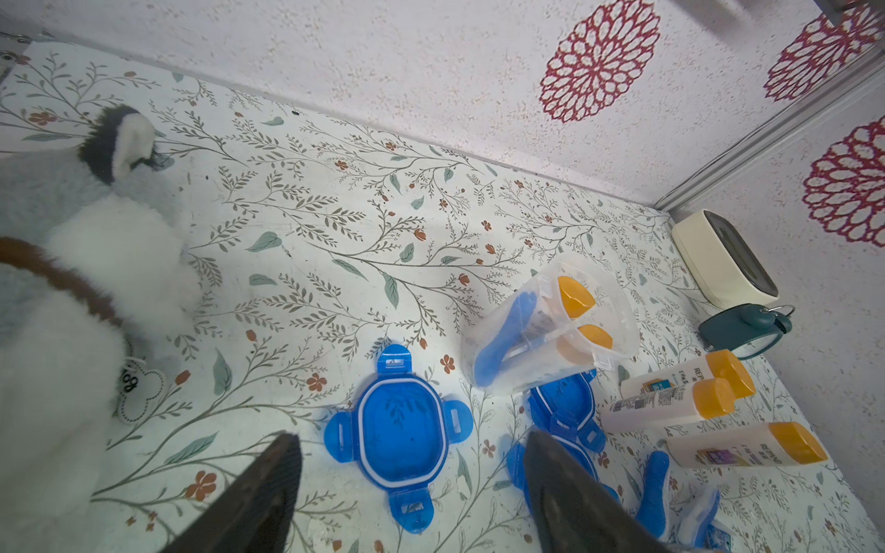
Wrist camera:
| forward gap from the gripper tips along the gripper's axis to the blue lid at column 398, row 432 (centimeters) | 11.0 |
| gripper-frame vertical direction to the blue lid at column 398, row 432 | down |
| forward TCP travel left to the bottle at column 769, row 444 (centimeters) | 13.9 |
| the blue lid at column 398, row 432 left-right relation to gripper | left |
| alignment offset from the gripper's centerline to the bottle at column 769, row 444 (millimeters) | right by 346, down by 191 |
